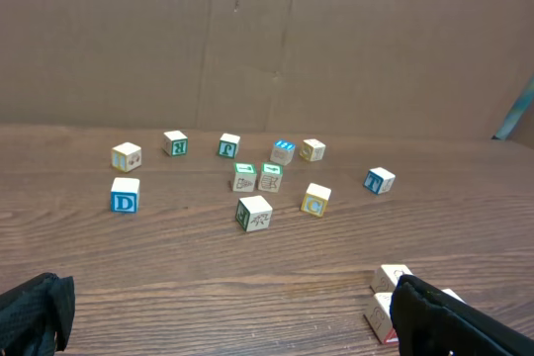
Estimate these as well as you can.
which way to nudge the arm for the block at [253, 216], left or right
right
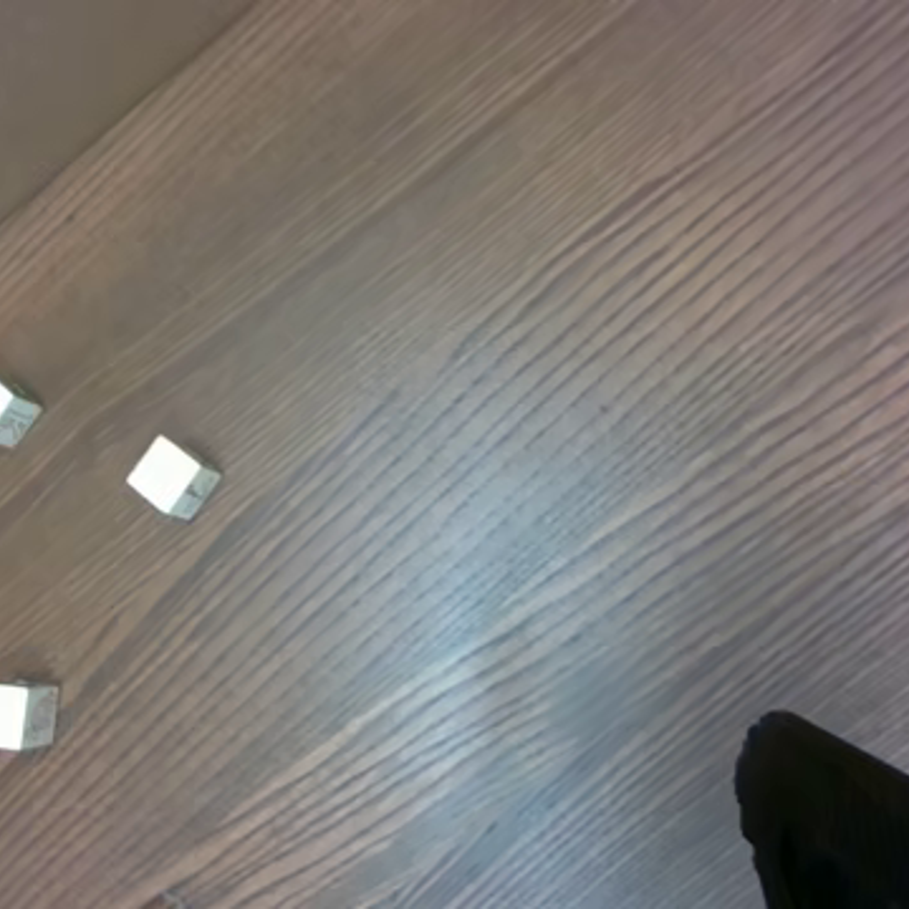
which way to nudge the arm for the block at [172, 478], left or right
left
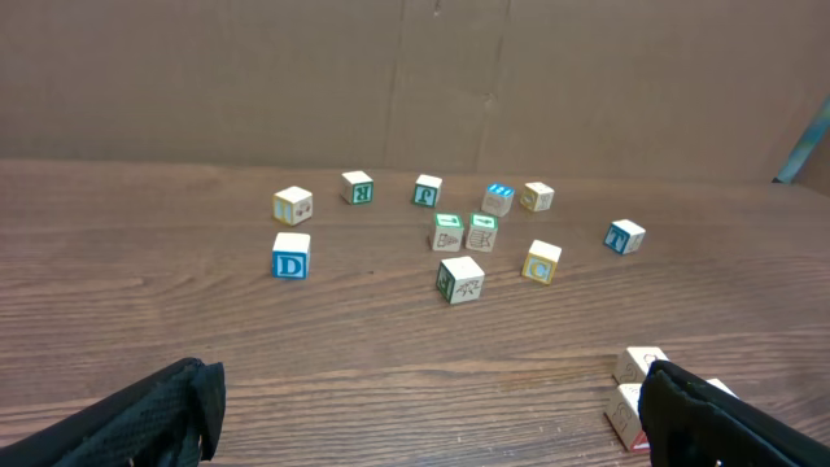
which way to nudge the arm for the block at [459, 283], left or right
right
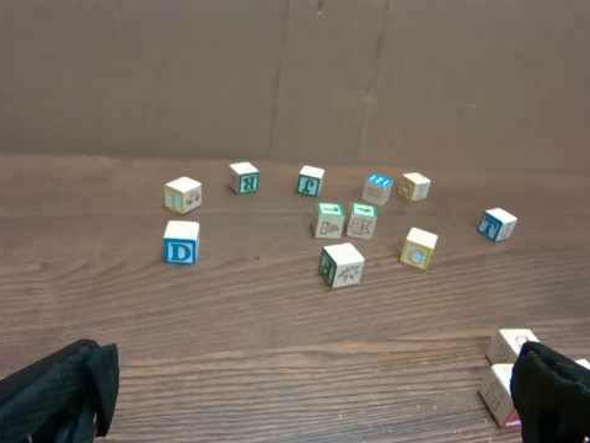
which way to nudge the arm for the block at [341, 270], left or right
right
